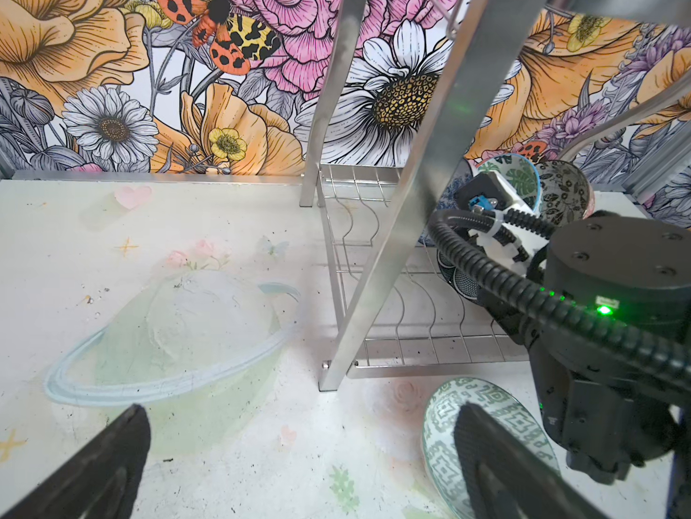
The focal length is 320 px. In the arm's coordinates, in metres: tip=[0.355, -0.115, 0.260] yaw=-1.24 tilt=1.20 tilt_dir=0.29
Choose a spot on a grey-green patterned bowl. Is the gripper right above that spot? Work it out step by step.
Grey-green patterned bowl: pixel (464, 389)
Spot straight below the gripper: (270, 507)
Gap right in the image ≈ 0.185 m
Gap up in the image ≈ 0.082 m
Image right, in the arm's axes = (cos(yaw), sin(yaw)) = (cos(-1.24), sin(-1.24)) = (0.325, -0.946)
Image up, in the arm's axes = (-sin(yaw), cos(yaw)) = (0.946, 0.325)
Move = gap right * image right + gap up * image up = 0.185 * (0.325, -0.946) + 0.082 * (0.946, 0.325) = (0.138, -0.148) m
New position = tip + move = (0.355, -0.115) + (0.138, -0.148) = (0.493, -0.263) m
Distance to move = sqrt(0.138^2 + (-0.148)^2) = 0.202 m
Lined up (within 0.02 m)? 0.202 >= 0.02, so no
